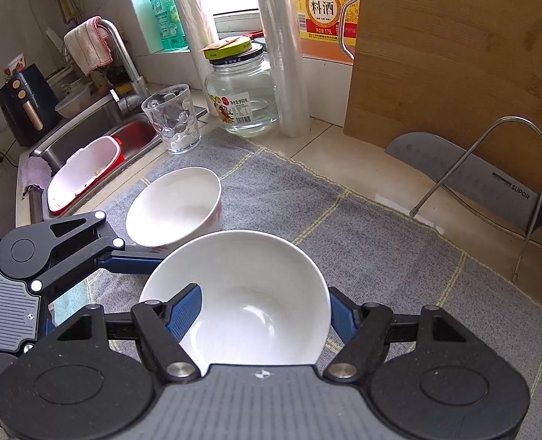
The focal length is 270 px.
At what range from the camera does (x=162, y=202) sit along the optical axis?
12.17 inches

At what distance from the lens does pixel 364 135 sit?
0.288 meters

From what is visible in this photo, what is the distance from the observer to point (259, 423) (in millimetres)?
40

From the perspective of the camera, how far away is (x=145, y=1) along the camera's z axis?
1.690 ft

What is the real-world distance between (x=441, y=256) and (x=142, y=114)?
0.678m

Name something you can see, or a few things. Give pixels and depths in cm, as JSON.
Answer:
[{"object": "white bowl", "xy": [242, 298], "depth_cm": 15.2}, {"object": "grey mat", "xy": [382, 240], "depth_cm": 25.9}]

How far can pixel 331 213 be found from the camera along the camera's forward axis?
29.0 centimetres

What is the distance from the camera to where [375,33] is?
0.223 meters

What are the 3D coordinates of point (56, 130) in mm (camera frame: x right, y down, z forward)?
(-790, -338, 751)

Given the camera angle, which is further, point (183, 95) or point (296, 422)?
point (183, 95)

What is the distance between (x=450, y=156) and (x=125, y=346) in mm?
357

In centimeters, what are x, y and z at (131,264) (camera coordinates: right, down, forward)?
(-9.1, 2.9, 16.3)

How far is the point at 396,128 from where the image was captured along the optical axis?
25.8 cm

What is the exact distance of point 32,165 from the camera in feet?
1.982

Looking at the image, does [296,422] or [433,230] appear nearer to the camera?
[296,422]

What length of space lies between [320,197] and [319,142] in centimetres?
11.8

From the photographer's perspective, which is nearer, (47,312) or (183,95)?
(47,312)

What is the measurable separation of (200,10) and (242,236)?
407mm
